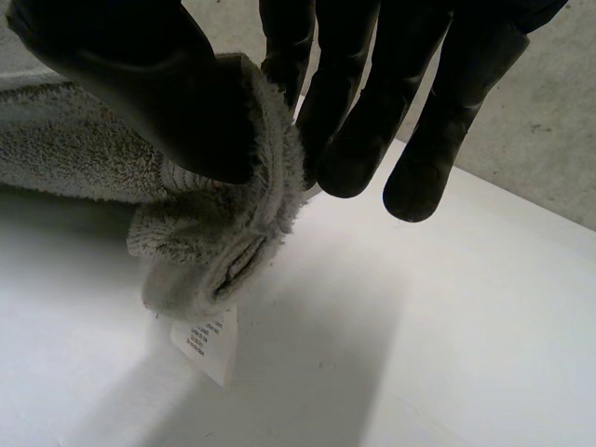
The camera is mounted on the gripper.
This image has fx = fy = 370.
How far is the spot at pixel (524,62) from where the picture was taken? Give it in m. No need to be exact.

0.55 m

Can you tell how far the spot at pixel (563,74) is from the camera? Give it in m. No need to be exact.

0.53 m

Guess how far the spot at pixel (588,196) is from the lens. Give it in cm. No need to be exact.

57 cm

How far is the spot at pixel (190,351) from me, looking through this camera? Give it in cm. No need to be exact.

16 cm

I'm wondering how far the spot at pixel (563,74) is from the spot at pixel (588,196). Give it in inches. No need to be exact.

8 in

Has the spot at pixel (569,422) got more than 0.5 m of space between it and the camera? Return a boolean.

false

